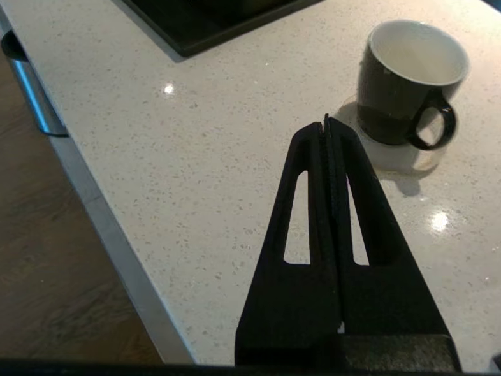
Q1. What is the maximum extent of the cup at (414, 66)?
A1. about 11.7 cm

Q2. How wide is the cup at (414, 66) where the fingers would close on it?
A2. about 8.3 cm

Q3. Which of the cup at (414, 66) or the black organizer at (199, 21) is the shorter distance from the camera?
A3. the cup

